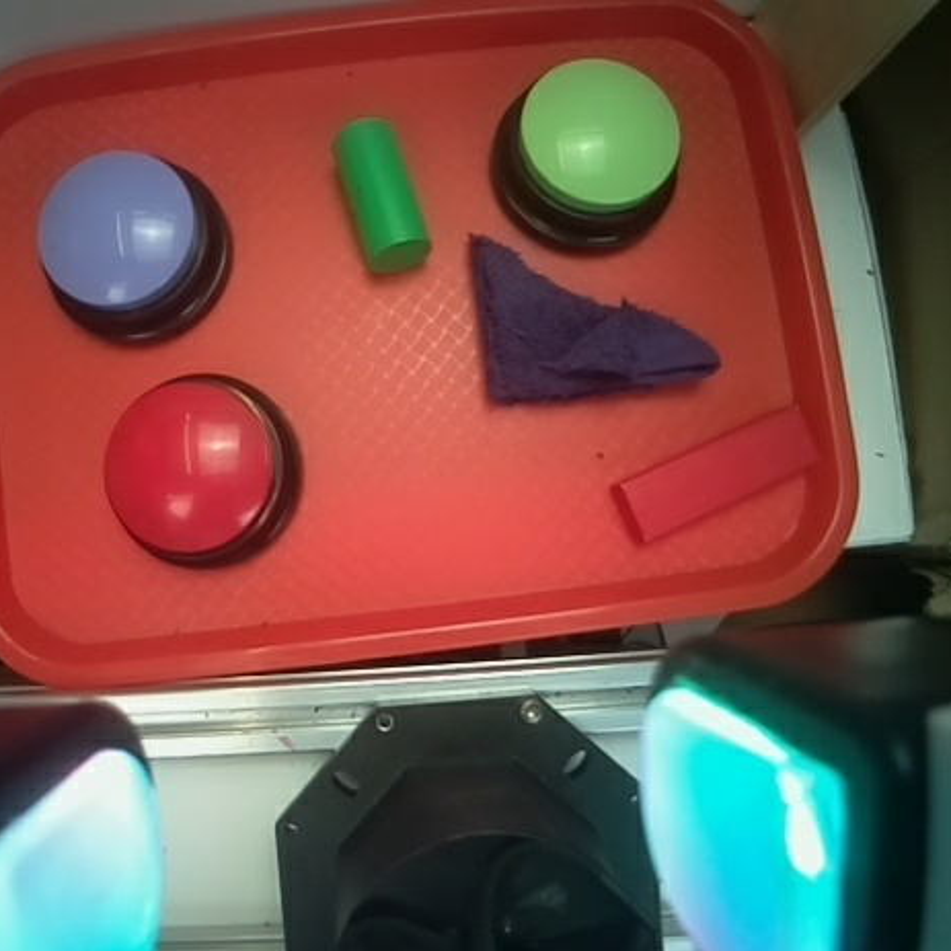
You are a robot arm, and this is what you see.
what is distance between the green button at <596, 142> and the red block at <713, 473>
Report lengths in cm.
15.8
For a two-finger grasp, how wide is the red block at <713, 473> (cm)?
3.0
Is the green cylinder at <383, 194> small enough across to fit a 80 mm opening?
Yes
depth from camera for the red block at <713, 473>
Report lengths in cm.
30.2
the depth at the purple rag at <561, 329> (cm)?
30.8
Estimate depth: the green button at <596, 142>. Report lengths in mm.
297
